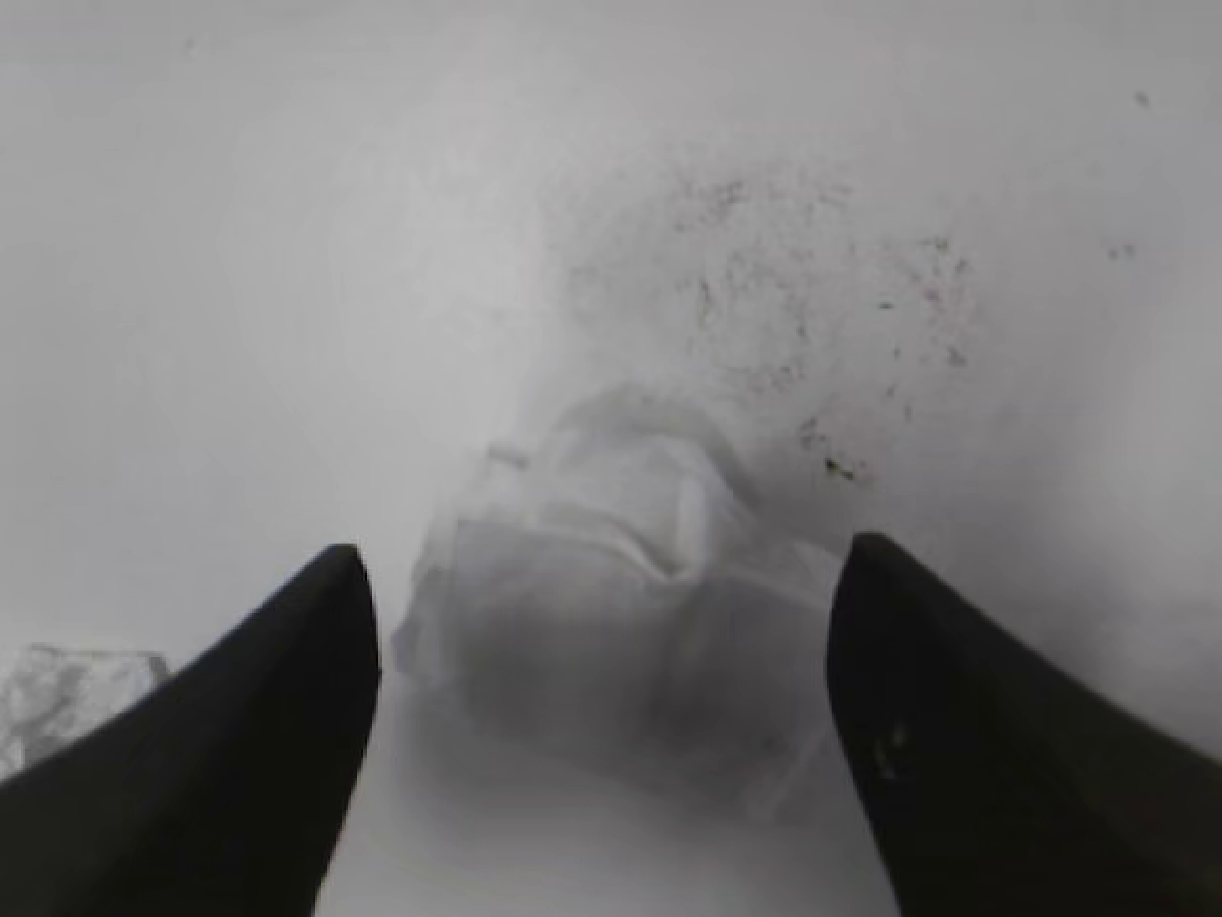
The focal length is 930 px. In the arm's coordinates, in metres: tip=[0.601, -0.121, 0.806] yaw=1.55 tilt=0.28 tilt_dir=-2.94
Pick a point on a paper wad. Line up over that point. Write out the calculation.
Paper wad: at (621, 575)
Going straight down, the gripper lands at: (609, 591)
Error right in the picture ≈ 0.001 m
Error up in the picture ≈ 0.003 m
Picture right, in the arm's axes = (cos(yaw), sin(yaw)) = (cos(1.55), sin(1.55)) = (0.021, 1.000)
Picture up, in the arm's axes = (-sin(yaw), cos(yaw)) = (-1.000, 0.021)
Move = error right * picture right + error up * picture up = 0.001 * (0.021, 1.000) + 0.003 * (-1.000, 0.021) = (-0.003, 0.001) m
New position = tip + move = (0.601, -0.121) + (-0.003, 0.001) = (0.598, -0.120) m
Distance to move = sqrt((-0.003)^2 + 0.001^2) = 0.003 m
Lined up before the move (within 0.02 m)? 0.003 < 0.02, so yes
